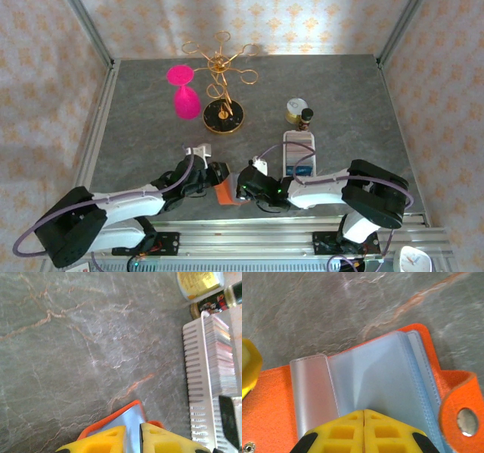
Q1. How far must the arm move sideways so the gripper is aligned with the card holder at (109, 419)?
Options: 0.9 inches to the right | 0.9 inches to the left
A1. 0.9 inches to the left

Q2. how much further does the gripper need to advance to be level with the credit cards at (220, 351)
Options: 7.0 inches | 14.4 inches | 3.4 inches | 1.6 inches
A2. 7.0 inches

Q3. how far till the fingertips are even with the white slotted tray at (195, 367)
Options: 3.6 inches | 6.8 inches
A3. 6.8 inches

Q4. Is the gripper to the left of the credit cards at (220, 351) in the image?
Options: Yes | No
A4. Yes

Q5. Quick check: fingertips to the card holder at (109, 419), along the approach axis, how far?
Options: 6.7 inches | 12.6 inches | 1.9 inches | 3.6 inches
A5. 1.9 inches

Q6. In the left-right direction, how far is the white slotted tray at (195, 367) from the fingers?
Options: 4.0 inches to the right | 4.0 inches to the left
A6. 4.0 inches to the right

